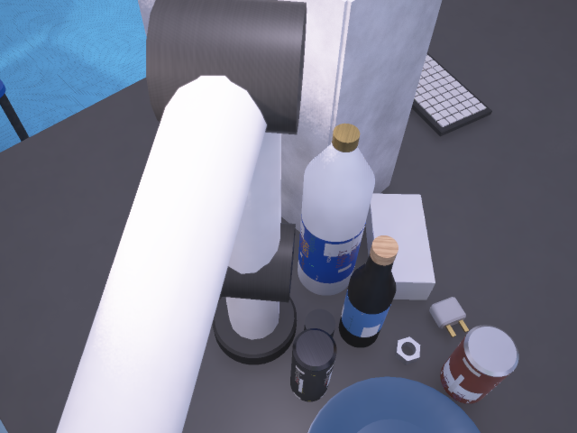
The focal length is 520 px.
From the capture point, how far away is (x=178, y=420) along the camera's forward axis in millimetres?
305

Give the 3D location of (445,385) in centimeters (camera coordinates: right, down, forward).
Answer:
(21.6, 23.2, 70.9)

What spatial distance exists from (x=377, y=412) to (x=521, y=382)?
0.215 metres

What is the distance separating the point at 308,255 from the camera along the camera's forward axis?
0.731 m

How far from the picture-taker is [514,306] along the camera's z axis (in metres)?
0.798

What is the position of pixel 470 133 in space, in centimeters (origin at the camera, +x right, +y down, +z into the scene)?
(35.6, -16.2, 101.2)

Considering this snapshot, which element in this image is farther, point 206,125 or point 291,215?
point 291,215

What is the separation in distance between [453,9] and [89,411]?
49.44 inches

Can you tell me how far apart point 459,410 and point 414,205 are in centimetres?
31.5

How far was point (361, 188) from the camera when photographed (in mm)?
610

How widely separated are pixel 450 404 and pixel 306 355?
23.0 cm

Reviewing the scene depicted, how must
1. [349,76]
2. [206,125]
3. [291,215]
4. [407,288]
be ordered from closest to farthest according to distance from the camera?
1. [206,125]
2. [349,76]
3. [407,288]
4. [291,215]

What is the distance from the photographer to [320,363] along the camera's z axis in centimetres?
60.3

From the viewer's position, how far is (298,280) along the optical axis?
2.678ft

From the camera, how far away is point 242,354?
0.711 m

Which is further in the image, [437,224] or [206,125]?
[437,224]

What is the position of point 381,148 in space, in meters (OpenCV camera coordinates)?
(0.143, -0.104, 0.793)

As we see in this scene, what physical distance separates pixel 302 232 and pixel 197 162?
0.402 meters

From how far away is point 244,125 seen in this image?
1.119 feet

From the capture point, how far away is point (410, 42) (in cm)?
64.4

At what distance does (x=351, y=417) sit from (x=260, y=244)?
311mm

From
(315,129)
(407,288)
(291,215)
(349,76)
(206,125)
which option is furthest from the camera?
(291,215)

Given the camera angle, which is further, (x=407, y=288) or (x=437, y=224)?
(x=437, y=224)
